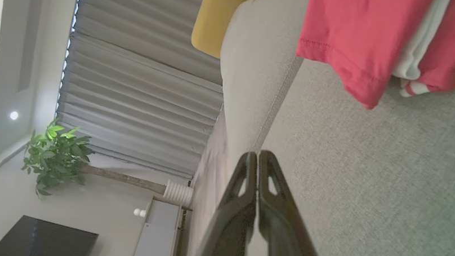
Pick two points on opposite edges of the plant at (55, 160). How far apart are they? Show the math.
Real size ≈ 77.1 cm
Edge pixels: (46, 195), (64, 129)
Apparent size = √((64 - 46)² + (195 - 129)²) = 68 px
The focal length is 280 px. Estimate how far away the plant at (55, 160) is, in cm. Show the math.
Depth = focal length · real size / apparent size = 280 · 77.1 / 68 = 317.5 cm
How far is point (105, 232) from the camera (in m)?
2.878
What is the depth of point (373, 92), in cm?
16.8
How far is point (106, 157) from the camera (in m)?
3.971
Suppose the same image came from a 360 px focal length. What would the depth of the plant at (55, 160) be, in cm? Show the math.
Depth = focal length · real size / apparent size = 360 · 77.1 / 68 = 408.2 cm
